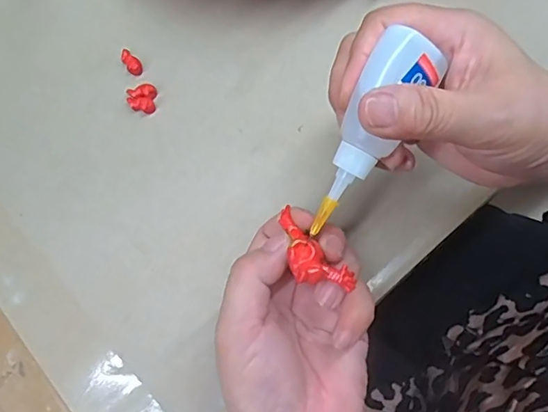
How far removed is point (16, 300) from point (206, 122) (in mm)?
151

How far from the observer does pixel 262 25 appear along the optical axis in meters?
0.345

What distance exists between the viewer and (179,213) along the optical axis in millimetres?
305

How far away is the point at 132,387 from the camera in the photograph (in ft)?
0.919

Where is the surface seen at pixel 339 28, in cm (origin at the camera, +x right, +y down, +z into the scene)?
(4.2, -11.4, 33.7)

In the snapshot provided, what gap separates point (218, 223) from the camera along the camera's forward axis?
0.992 ft

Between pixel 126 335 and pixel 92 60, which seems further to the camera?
pixel 92 60

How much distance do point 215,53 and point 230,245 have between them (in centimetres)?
12.9

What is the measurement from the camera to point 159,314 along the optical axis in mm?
290

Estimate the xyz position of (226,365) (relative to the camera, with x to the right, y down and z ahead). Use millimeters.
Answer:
(-21, 70, 230)

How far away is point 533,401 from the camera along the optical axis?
0.671 feet

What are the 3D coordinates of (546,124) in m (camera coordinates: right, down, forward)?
(0.111, -0.033, 0.213)

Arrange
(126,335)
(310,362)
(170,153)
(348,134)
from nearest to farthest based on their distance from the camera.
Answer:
(348,134) → (310,362) → (126,335) → (170,153)

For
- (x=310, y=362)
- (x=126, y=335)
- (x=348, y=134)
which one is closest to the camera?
(x=348, y=134)

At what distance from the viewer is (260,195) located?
0.997 feet

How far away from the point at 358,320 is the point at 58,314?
0.553ft

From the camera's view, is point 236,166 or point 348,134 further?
point 236,166

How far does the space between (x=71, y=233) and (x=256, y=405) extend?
15.3cm

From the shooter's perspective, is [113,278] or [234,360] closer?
[234,360]

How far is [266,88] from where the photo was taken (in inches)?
13.00

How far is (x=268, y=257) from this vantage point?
239 millimetres

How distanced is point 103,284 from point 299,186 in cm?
12.3

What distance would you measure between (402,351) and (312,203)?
22.0 cm
